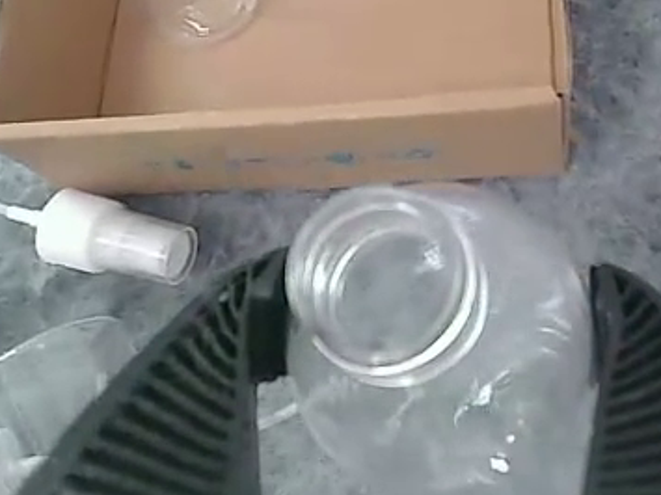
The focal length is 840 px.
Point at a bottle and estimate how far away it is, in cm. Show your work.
Location: (442, 348)
Opposite edges: (287, 349), (591, 349)
Size in pixels = 591 - 287 = 304 px
Real size ≈ 4.5 cm
Distance from the camera = focal length × real size / size in pixels = 840 × 4.5 / 304 = 12.4 cm
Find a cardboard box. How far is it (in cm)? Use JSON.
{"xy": [404, 51], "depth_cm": 34.7}
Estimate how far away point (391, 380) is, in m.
0.121
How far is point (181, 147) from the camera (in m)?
0.283
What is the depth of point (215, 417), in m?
0.101
